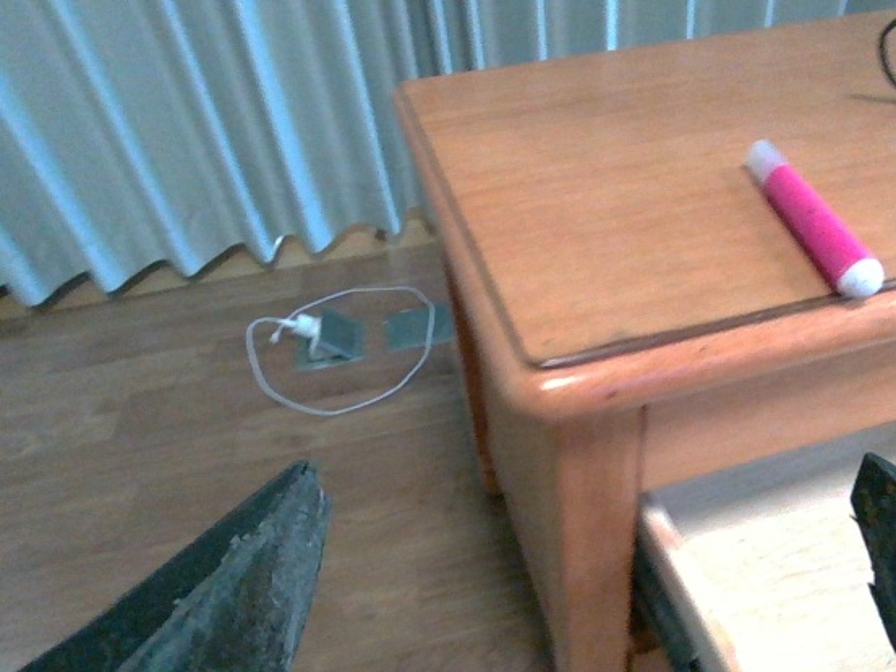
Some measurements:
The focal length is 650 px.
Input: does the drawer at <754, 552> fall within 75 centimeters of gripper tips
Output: yes
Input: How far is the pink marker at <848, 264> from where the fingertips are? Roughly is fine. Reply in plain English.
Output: Straight-line range from the fingertips to the pink marker at <848, 264>: 7 inches.
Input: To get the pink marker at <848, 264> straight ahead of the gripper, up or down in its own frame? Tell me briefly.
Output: Shift down.
